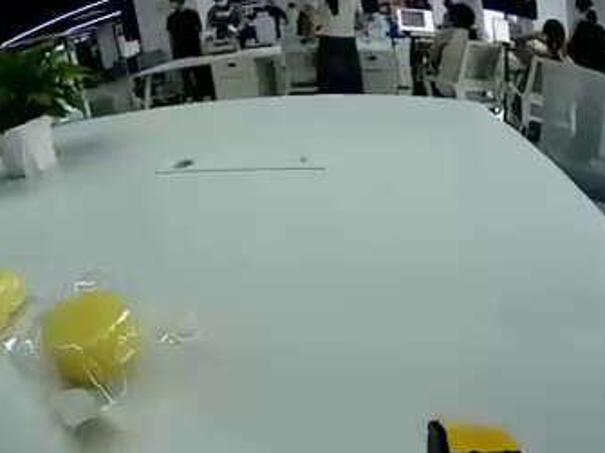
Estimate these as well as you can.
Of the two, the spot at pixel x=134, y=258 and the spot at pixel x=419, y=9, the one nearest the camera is the spot at pixel x=134, y=258.
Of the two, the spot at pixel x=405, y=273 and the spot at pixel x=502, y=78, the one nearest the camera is the spot at pixel x=405, y=273.
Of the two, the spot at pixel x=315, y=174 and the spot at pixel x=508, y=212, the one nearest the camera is the spot at pixel x=508, y=212.
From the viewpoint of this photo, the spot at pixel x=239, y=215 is 48 centimeters away.
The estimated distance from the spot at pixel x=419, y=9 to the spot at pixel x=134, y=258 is 337 centimeters.
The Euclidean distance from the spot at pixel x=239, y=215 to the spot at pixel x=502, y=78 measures 270 centimeters.
